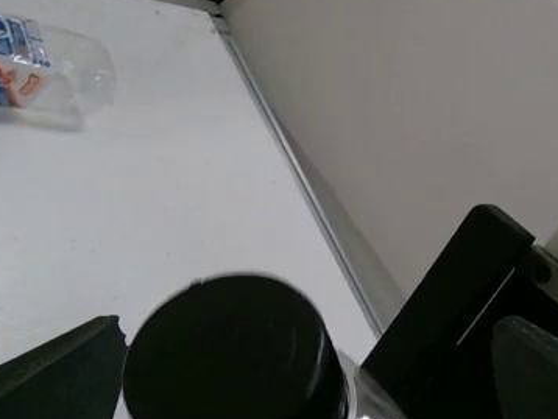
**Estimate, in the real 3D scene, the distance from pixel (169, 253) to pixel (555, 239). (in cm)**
45.0

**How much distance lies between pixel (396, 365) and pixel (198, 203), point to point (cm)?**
49.6

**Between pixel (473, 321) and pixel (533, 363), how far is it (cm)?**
9.2

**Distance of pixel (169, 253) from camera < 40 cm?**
Nope

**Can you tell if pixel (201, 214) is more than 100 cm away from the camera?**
Nope

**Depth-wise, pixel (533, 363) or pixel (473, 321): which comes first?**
pixel (533, 363)

